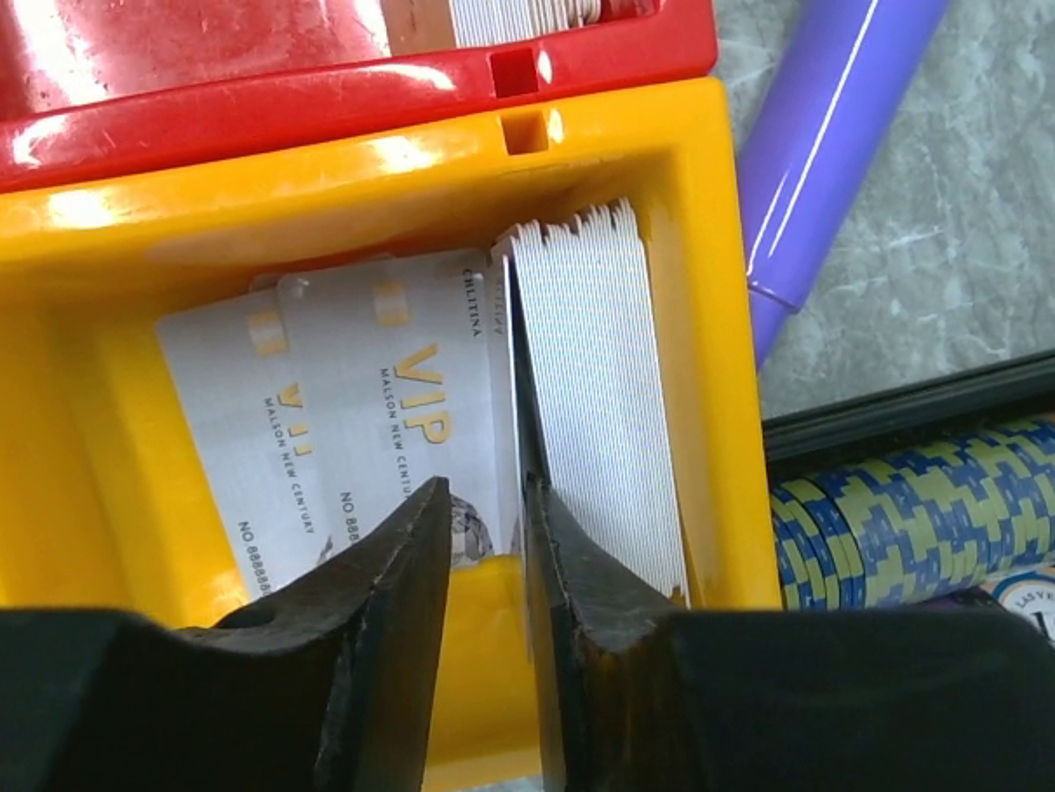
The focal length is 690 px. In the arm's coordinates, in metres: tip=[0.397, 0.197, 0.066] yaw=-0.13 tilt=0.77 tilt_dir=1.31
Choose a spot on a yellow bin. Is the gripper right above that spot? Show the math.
Yellow bin: pixel (77, 503)
Going straight down, the gripper lands at: (474, 464)
Offset right in the picture: about -0.103 m
Offset up in the picture: about -0.008 m
Picture right, in the arm's axes = (cos(yaw), sin(yaw)) = (cos(-0.13), sin(-0.13)) = (0.992, -0.130)
Picture up, in the arm's axes = (-sin(yaw), cos(yaw)) = (0.130, 0.992)
Move = offset right * picture right + offset up * picture up = -0.103 * (0.992, -0.130) + (-0.008) * (0.130, 0.992) = (-0.103, 0.005) m
Target = tip + move = (0.397, 0.197) + (-0.103, 0.005) = (0.294, 0.202) m
Distance to move = sqrt((-0.103)^2 + 0.005^2) = 0.103 m
Lined up (within 0.02 m)? 0.103 >= 0.02, so no
